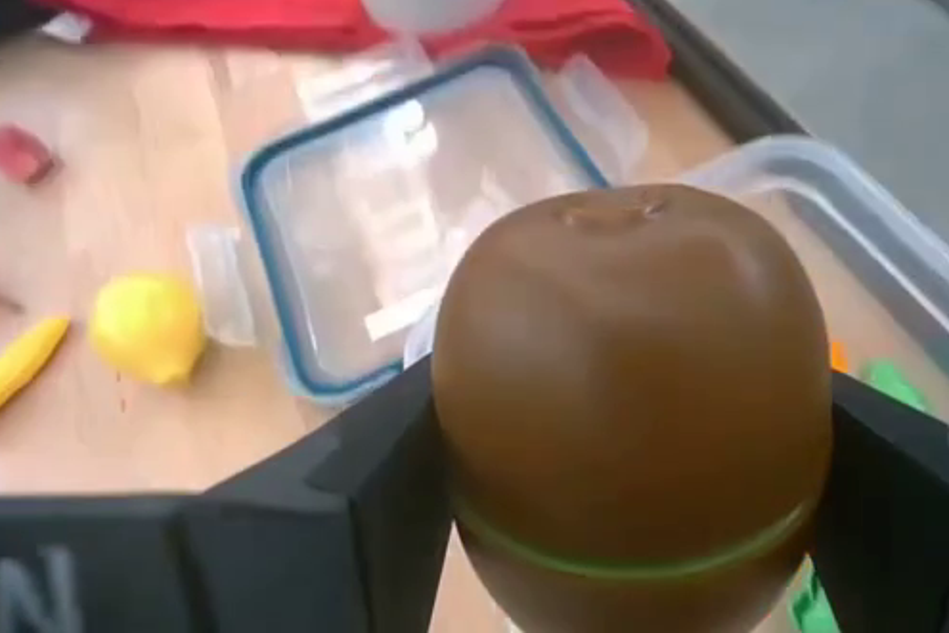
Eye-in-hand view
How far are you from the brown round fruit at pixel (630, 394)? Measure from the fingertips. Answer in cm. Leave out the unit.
4.4

